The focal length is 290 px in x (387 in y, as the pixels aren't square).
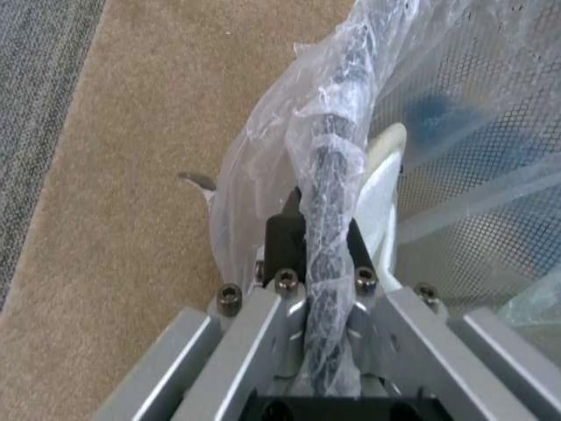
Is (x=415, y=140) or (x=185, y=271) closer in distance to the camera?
(x=415, y=140)

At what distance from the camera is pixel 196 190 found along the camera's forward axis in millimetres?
361

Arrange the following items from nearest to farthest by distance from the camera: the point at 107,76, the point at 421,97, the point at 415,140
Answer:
the point at 421,97
the point at 415,140
the point at 107,76

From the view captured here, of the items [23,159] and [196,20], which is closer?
[23,159]

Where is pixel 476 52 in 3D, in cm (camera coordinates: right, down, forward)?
(12.3, -7.5, 17.6)

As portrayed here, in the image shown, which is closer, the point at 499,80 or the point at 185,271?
the point at 499,80

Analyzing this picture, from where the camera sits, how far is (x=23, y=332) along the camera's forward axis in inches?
11.84

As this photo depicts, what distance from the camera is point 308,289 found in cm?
9.8

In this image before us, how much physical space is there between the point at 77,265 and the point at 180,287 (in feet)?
0.37

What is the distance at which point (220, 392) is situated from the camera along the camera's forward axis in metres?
0.06

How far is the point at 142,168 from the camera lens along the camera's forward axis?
0.35 m

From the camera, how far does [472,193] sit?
21.5cm

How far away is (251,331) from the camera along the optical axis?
0.07m

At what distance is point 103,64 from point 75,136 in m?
0.08

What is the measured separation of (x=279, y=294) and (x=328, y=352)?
25 mm

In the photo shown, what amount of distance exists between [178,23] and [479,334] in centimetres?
42.7

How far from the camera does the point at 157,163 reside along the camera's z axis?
35.6 cm

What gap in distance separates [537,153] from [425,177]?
2.78 inches

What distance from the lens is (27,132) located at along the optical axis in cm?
33.6

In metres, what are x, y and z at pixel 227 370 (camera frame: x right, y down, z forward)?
(-0.012, 0.027, 0.066)

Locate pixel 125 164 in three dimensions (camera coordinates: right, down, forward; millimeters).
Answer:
(-186, -45, 349)

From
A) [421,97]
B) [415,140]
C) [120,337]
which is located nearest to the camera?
[421,97]

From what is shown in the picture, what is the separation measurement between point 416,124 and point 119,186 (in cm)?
32.2
